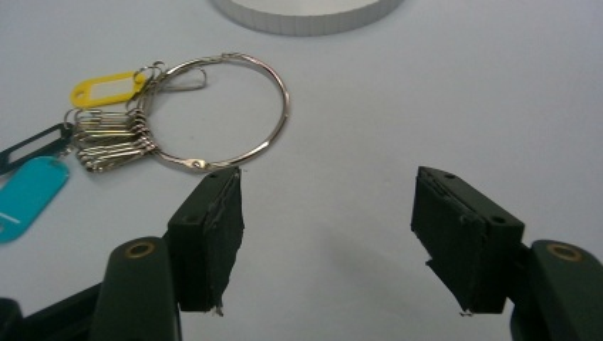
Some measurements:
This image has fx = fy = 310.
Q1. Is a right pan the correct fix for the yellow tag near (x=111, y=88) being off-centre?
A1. no

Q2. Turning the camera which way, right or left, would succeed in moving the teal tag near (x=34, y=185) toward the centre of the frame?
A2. left

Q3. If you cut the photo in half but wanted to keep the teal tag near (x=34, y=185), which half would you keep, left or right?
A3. left

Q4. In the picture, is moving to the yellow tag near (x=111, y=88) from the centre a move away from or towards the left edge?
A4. towards

